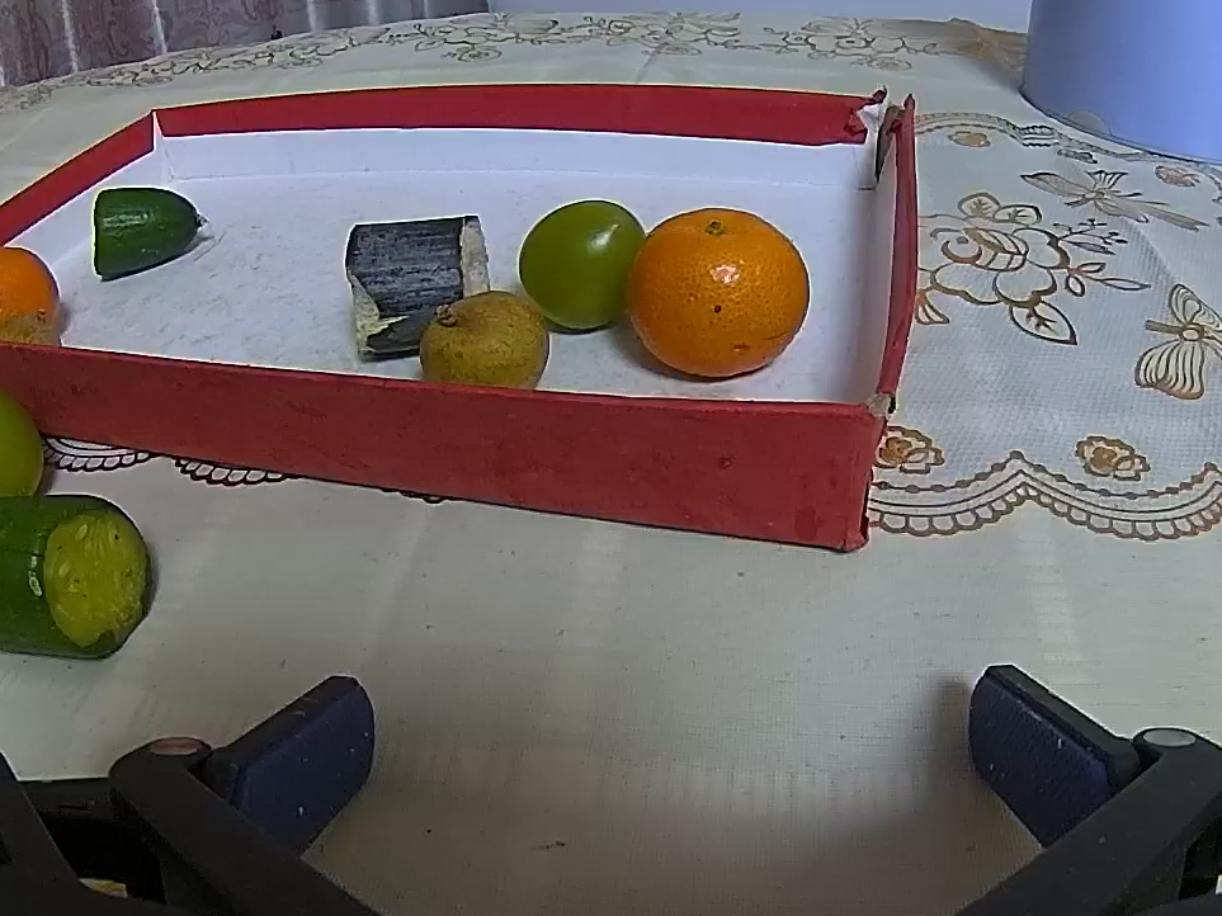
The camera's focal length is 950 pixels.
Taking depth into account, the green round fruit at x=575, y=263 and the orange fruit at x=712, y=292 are 0.043 meters apart.
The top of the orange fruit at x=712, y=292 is 0.037 meters above the work surface.
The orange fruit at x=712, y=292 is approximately 0.043 meters in width.
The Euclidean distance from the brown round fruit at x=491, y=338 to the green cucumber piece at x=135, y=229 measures 0.168 meters.
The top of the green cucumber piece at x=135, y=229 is 0.030 meters above the work surface.
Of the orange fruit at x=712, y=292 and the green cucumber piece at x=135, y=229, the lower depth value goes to the orange fruit.
